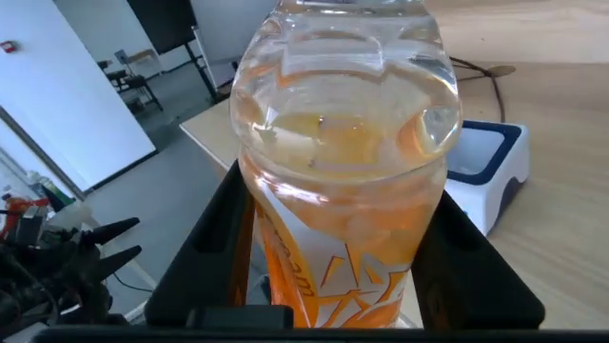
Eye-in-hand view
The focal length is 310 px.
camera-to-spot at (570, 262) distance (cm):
27.0
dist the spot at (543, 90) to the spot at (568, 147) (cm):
15.3
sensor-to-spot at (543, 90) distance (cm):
47.6
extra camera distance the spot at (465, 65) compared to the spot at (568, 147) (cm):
26.2
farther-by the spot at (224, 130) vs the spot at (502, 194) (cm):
56.3
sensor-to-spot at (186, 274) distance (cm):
7.2
